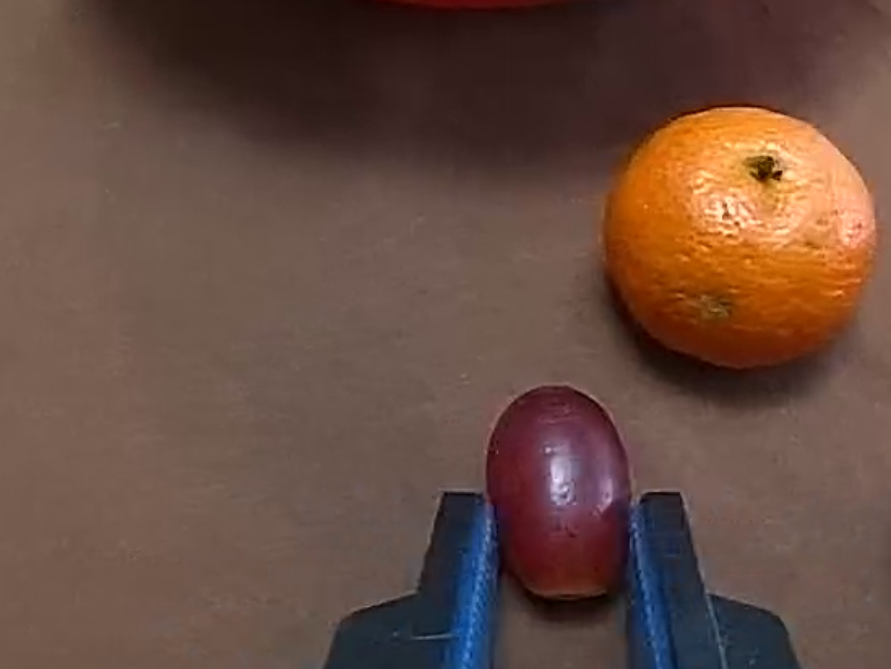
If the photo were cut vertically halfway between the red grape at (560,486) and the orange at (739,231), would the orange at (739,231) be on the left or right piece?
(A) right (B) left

A

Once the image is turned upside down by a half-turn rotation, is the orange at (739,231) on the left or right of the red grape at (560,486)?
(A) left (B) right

A

